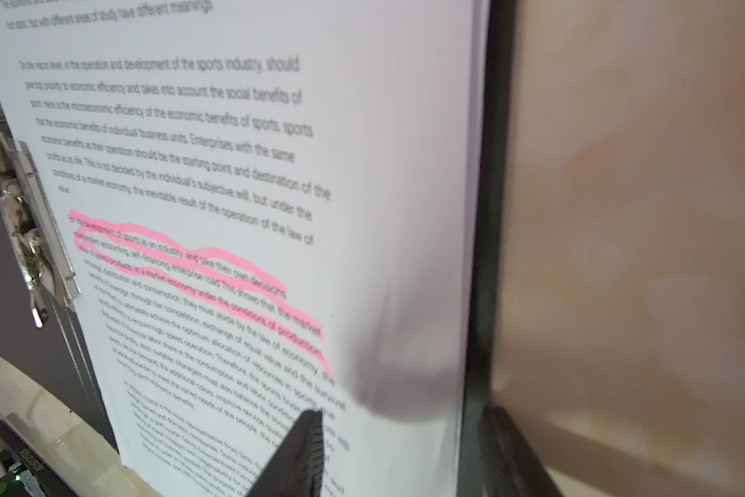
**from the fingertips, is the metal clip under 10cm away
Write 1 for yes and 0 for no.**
0

